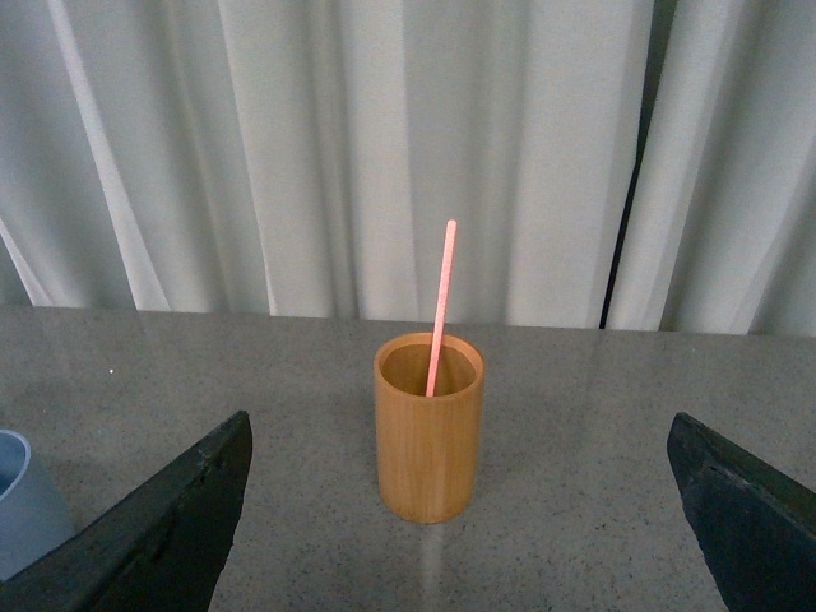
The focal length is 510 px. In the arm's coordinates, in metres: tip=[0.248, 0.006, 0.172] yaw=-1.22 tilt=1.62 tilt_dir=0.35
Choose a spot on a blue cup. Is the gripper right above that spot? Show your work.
Blue cup: at (35, 519)
Going straight down, the gripper lands: below the picture
Gap right in the picture ≈ -0.255 m
Gap up in the picture ≈ 0.149 m
Picture right, in the arm's axes = (cos(yaw), sin(yaw)) = (cos(-1.22), sin(-1.22)) = (0.344, -0.939)
Picture up, in the arm's axes = (-sin(yaw), cos(yaw)) = (0.939, 0.344)
Move = gap right × picture right + gap up × picture up = -0.255 × (0.344, -0.939) + 0.149 × (0.939, 0.344) = (0.052, 0.291) m
Goal = tip + move = (0.248, 0.006) + (0.052, 0.291) = (0.300, 0.297) m
Distance to move = √(0.052² + 0.291²) = 0.296 m
Lined up (within 0.02 m)? 0.296 ≥ 0.02, so no
